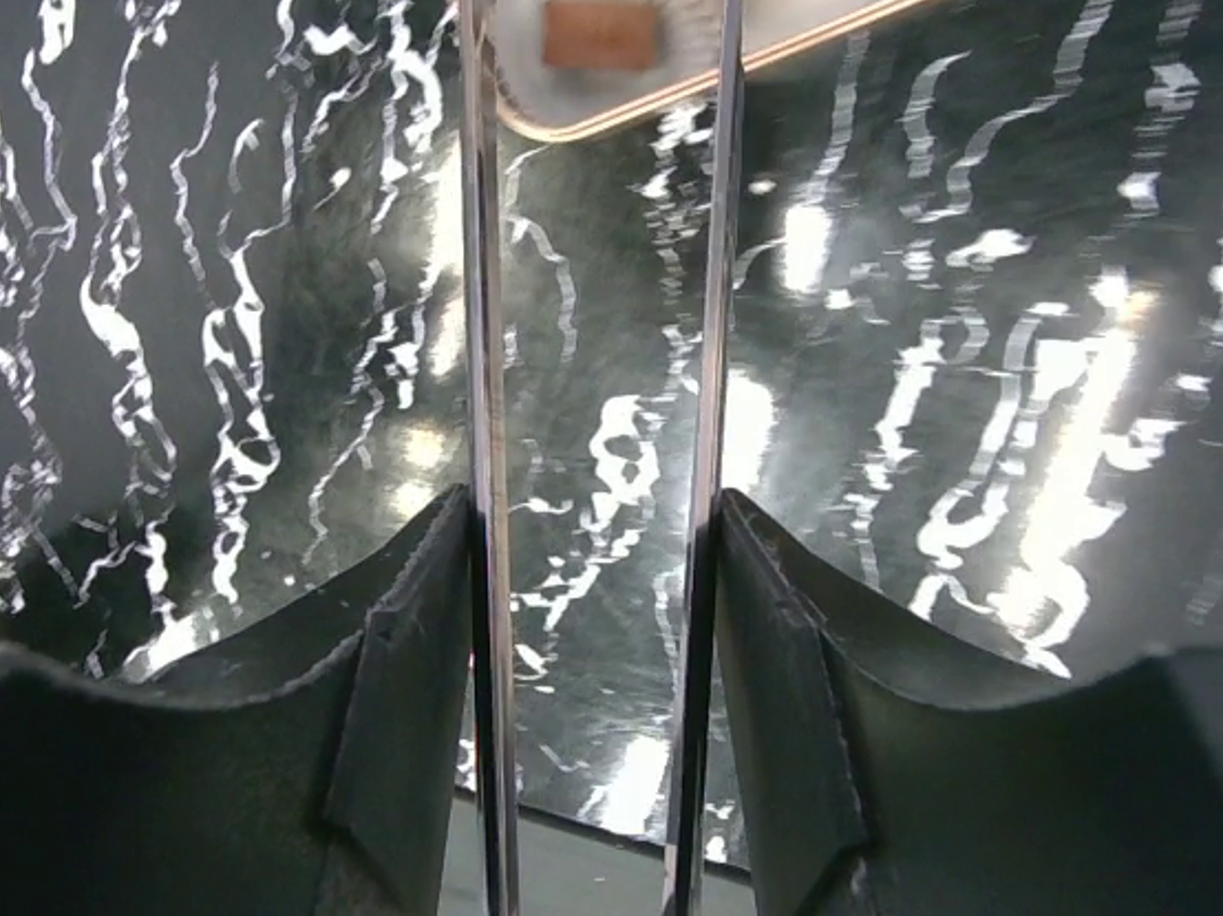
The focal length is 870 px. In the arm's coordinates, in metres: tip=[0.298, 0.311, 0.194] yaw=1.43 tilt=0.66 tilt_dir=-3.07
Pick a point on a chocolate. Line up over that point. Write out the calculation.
Chocolate: pixel (590, 34)
Spot straight below the gripper: (677, 338)
Error right in the picture ≈ -0.026 m
Error up in the picture ≈ 0.102 m
Picture right, in the arm's axes = (cos(yaw), sin(yaw)) = (cos(1.43), sin(1.43)) = (0.140, 0.990)
Picture up, in the arm's axes = (-sin(yaw), cos(yaw)) = (-0.990, 0.140)
Move = error right × picture right + error up × picture up = -0.026 × (0.140, 0.990) + 0.102 × (-0.990, 0.140) = (-0.105, -0.011) m
Goal = tip + move = (0.298, 0.311) + (-0.105, -0.011) = (0.193, 0.300) m
Length of the move = √((-0.105)² + (-0.011)²) = 0.106 m
Lined up before the move (within 0.02 m)? 0.106 ≥ 0.02, so no
